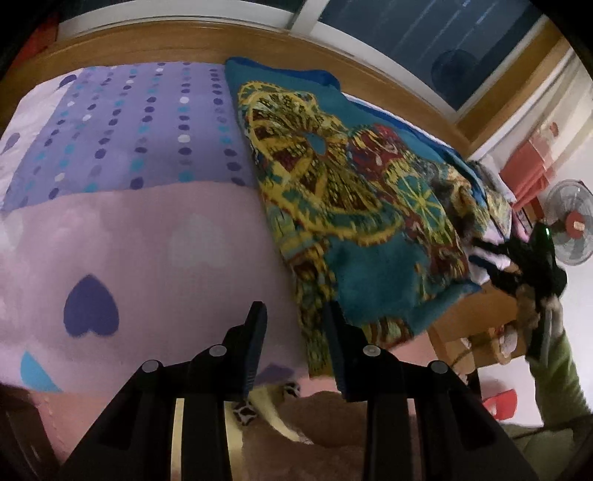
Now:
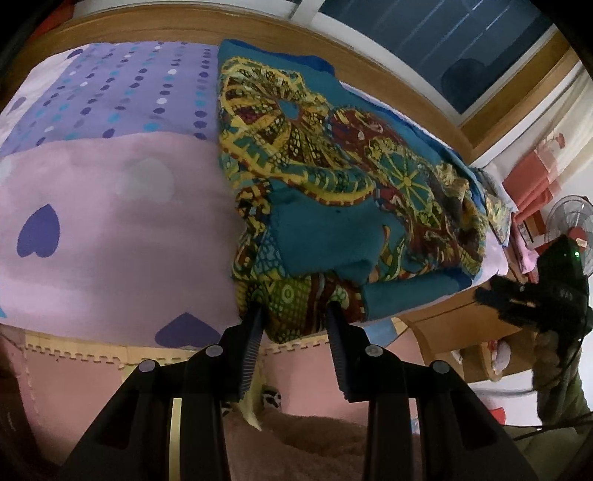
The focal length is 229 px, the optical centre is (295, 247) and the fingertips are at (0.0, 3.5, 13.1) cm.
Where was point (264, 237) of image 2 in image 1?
[334, 300]
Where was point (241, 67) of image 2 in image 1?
[260, 95]
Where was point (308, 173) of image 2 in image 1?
[354, 224]
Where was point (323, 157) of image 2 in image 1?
[359, 199]
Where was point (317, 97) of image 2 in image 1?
[332, 120]
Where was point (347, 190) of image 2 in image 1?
[382, 230]
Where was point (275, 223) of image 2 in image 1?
[341, 287]
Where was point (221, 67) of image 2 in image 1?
[237, 94]
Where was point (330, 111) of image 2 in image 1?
[349, 138]
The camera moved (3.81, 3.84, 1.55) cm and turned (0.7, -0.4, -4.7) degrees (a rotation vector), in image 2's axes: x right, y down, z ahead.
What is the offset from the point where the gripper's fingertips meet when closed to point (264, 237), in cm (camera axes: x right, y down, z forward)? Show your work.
In image 1: (334, 300)
Lens distortion: small
Without the rotation = (334, 300) rotated by (-0.7, 0.4, 4.7) degrees = (331, 306)
Shift in y = 306 − 237 = 69 px
Pixels from centre = 306 − 247 = 59 px
Depth = (focal length × move down − pixels from centre × move ahead) / shift = (229 × 3.84 − 59 × 1.55) / 69 = (879.36 − 91.45) / 69 = 787.91 / 69 = 11.4 cm
Right of the camera = (x − centre x) × depth / focal length = (264 − 295) × 11.4 / 229 = -1.5 cm
Down from the camera = (y − centre y) × depth / focal length = (237 − 247) × 11.4 / 229 = -0.5 cm
From the fingertips = (right, down, depth) − fingertips = (-1.5, -0.5, 11.4) − (0.0, 3.5, 13.1) = (-1.5, -4.0, -1.7) cm
Would closing now pinch that exact spot? no
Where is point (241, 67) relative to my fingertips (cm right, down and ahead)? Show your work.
In image 1: (260, 95)
Lens distortion: too large to triangulate
Estimated depth ≈ 19.0 cm
Right of the camera ≈ -6.0 cm
Down from the camera ≈ -20.1 cm
From the fingertips = (right, down, depth) − fingertips = (-6.0, -20.1, 19.0) − (0.0, 3.5, 13.1) = (-6.0, -23.6, 5.9) cm
Would closing now pinch that exact spot? no
